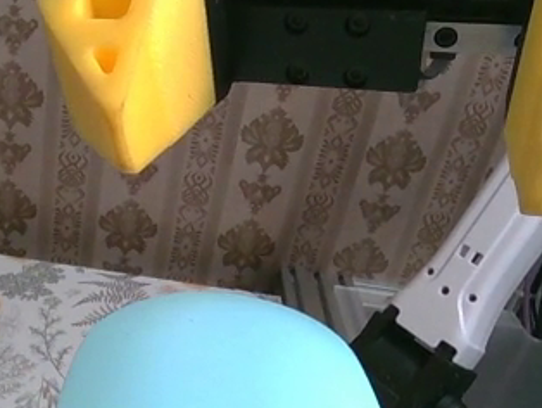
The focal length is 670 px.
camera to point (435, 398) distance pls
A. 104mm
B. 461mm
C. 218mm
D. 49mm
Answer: B. 461mm
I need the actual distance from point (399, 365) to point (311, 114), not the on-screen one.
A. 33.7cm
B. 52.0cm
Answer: A. 33.7cm
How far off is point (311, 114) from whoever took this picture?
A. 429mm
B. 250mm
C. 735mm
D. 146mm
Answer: C. 735mm
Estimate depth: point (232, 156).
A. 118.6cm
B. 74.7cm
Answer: B. 74.7cm
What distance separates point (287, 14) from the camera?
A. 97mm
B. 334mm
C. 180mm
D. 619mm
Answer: C. 180mm
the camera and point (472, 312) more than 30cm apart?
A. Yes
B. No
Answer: A. Yes
